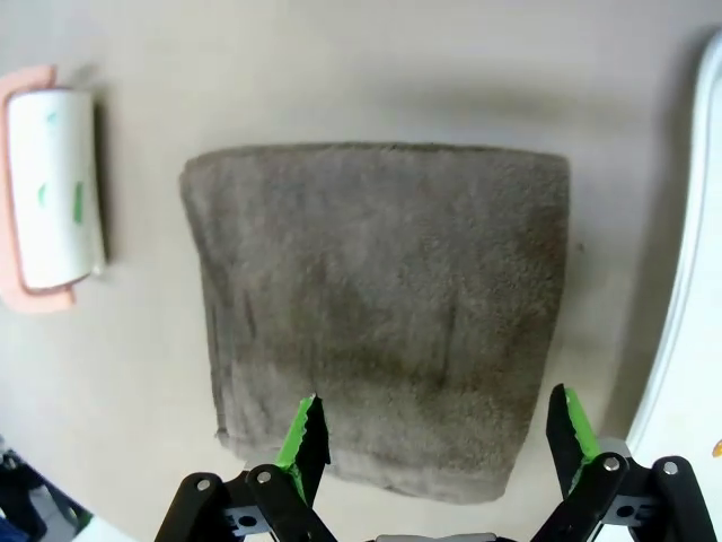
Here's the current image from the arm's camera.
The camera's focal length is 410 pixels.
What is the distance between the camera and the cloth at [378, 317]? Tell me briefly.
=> 16.9 cm.
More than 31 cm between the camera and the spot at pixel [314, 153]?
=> no
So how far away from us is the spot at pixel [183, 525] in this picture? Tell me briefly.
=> Roughly 7.4 cm from the viewpoint.
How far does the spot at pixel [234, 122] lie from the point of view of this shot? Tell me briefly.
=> Close to 17.1 cm.
